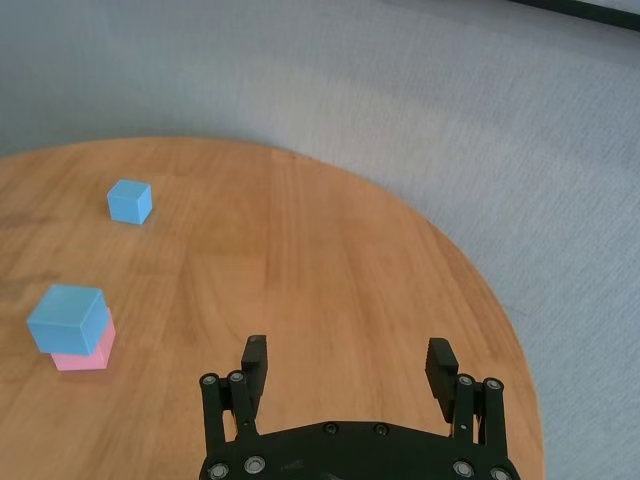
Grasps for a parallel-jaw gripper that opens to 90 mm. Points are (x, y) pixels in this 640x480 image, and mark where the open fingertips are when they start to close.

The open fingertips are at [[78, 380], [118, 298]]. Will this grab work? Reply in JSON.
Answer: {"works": true}

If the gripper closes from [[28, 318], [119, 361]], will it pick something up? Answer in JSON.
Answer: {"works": true}

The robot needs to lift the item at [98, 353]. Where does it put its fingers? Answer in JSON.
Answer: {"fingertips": [[10, 333], [137, 343]]}

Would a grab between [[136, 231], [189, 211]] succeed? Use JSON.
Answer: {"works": false, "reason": "misses"}

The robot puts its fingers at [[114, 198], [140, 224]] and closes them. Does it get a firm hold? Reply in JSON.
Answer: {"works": true}

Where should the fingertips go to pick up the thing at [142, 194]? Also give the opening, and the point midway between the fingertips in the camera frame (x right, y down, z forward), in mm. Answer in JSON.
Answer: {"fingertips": [[105, 205], [157, 213]], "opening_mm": 52, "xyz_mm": [-191, -33, 397]}

